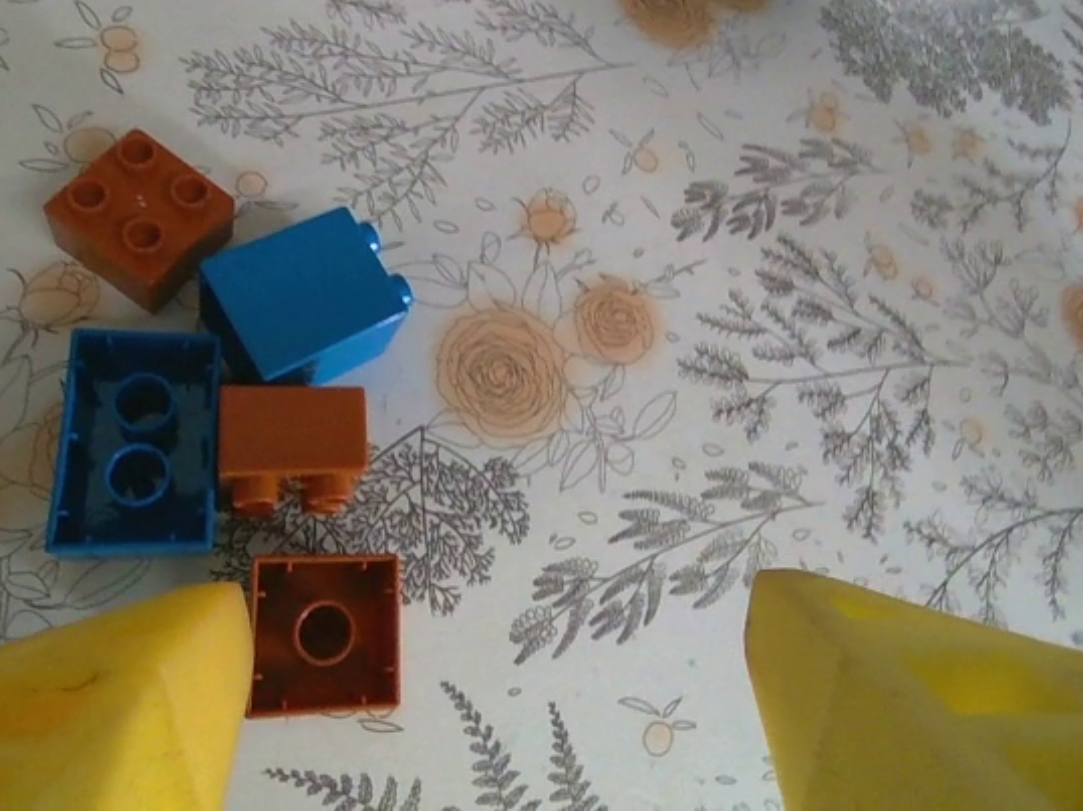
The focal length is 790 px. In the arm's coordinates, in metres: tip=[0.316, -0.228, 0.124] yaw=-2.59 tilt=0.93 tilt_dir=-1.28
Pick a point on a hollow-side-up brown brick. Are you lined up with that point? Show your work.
Hollow-side-up brown brick: at (327, 634)
Going straight down, the gripper lands at: (371, 651)
Gap right in the picture ≈ -0.010 m
Gap up in the picture ≈ 0.004 m
Picture right, in the arm's axes = (cos(yaw), sin(yaw)) = (cos(-2.59), sin(-2.59)) = (-0.852, -0.524)
Picture up, in the arm's axes = (-sin(yaw), cos(yaw)) = (0.524, -0.852)
Move = gap right × picture right + gap up × picture up = -0.010 × (-0.852, -0.524) + 0.004 × (0.524, -0.852) = (0.011, 0.002) m
Goal = tip + move = (0.316, -0.228) + (0.011, 0.002) = (0.327, -0.226) m
Distance to move = √(0.011² + 0.002²) = 0.011 m
Lined up (within 0.02 m)? 0.011 < 0.02, so yes
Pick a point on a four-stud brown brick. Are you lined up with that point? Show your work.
Four-stud brown brick: at (139, 216)
Going straight down, the gripper lands at: (371, 651)
Gap right in the picture ≈ -0.062 m
Gap up in the picture ≈ 0.097 m
Picture right, in the arm's axes = (cos(yaw), sin(yaw)) = (cos(-2.59), sin(-2.59)) = (-0.852, -0.524)
Picture up, in the arm's axes = (-sin(yaw), cos(yaw)) = (0.524, -0.852)
Move = gap right × picture right + gap up × picture up = -0.062 × (-0.852, -0.524) + 0.097 × (0.524, -0.852) = (0.104, -0.050) m
Goal = tip + move = (0.316, -0.228) + (0.104, -0.050) = (0.420, -0.278) m
Distance to move = √(0.104² + (-0.050)²) = 0.115 m
Lined up (within 0.02 m)? 0.115 ≥ 0.02, so no
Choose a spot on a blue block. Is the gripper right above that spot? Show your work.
Blue block: at (306, 292)
Going straight down, the gripper lands at: (371, 651)
Gap right in the picture ≈ -0.021 m
Gap up in the picture ≈ 0.076 m
Picture right, in the arm's axes = (cos(yaw), sin(yaw)) = (cos(-2.59), sin(-2.59)) = (-0.852, -0.524)
Picture up, in the arm's axes = (-sin(yaw), cos(yaw)) = (0.524, -0.852)
Move = gap right × picture right + gap up × picture up = -0.021 × (-0.852, -0.524) + 0.076 × (0.524, -0.852) = (0.058, -0.054) m
Goal = tip + move = (0.316, -0.228) + (0.058, -0.054) = (0.374, -0.282) m
Distance to move = √(0.058² + (-0.054)²) = 0.079 m
Lined up (within 0.02 m)? 0.079 ≥ 0.02, so no
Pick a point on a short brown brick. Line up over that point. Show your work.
Short brown brick: at (292, 445)
Going straight down, the gripper lands at: (371, 651)
Gap right in the picture ≈ -0.021 m
Gap up in the picture ≈ 0.041 m
Picture right, in the arm's axes = (cos(yaw), sin(yaw)) = (cos(-2.59), sin(-2.59)) = (-0.852, -0.524)
Picture up, in the arm's axes = (-sin(yaw), cos(yaw)) = (0.524, -0.852)
Move = gap right × picture right + gap up × picture up = -0.021 × (-0.852, -0.524) + 0.041 × (0.524, -0.852) = (0.039, -0.024) m
Goal = tip + move = (0.316, -0.228) + (0.039, -0.024) = (0.355, -0.252) m
Distance to move = √(0.039² + (-0.024)²) = 0.046 m
Lined up before the move (within 0.02 m)? 0.046 ≥ 0.02, so no
